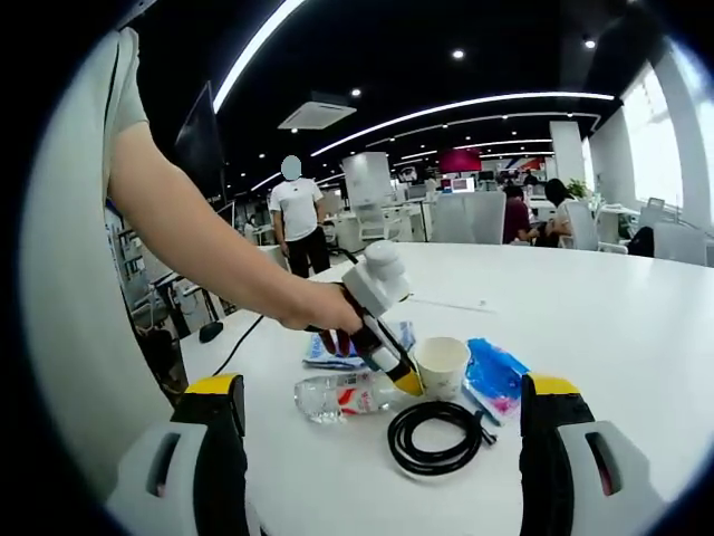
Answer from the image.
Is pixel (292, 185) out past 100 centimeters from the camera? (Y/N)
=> Y
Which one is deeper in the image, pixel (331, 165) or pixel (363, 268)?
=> pixel (331, 165)
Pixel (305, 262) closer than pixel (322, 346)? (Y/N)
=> N
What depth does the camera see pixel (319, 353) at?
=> approx. 45 centimeters
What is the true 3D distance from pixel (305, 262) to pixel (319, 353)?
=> approx. 171 centimeters
